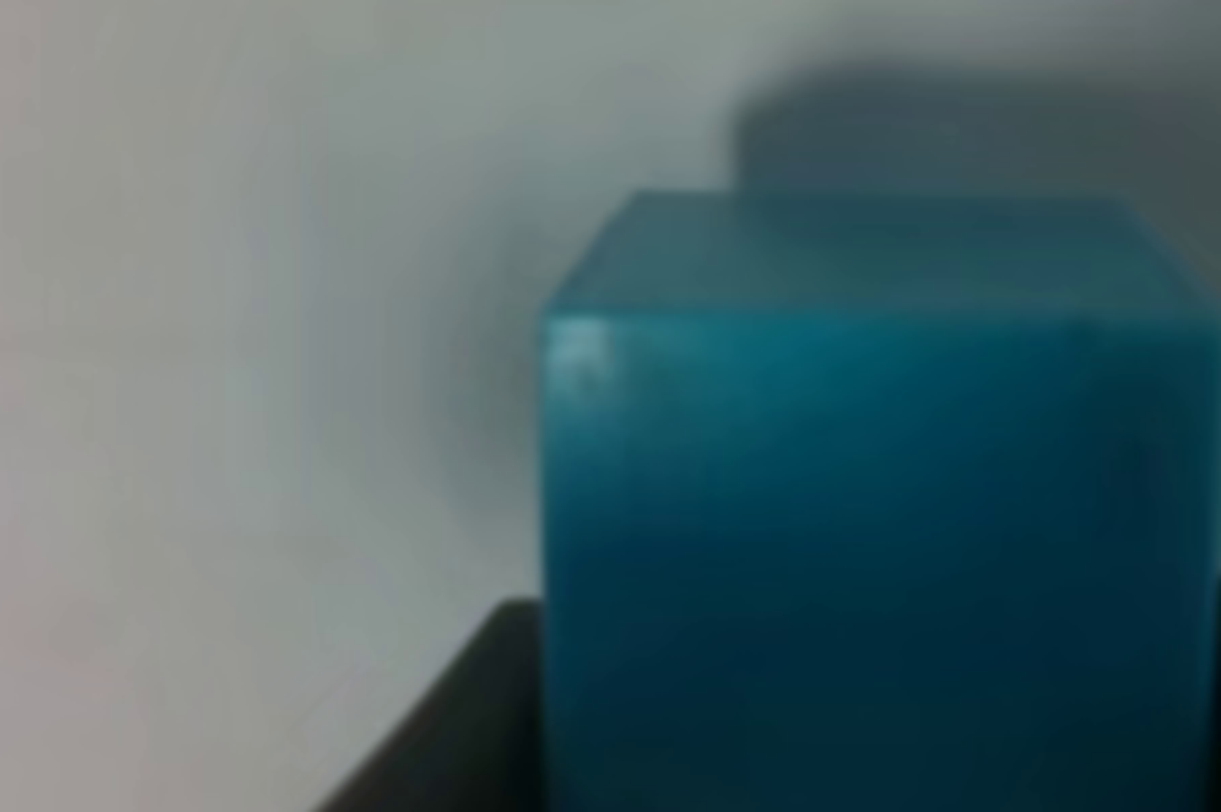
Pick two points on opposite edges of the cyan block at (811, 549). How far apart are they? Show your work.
Real span ≈ 4.2 cm
Edges: (545, 549), (1216, 549)
Span in pixels = 1216 − 545 = 671 px
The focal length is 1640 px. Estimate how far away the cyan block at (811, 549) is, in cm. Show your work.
Distance = focal length × real span ÷ span in pixels = 1640 × 4.2 ÷ 671 = 10.3 cm
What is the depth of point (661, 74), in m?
0.143
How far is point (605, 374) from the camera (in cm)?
10.2
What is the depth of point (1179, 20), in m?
0.139
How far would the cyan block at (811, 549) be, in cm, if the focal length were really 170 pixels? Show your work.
Distance = focal length × real span ÷ span in pixels = 170 × 4.2 ÷ 671 = 1.1 cm
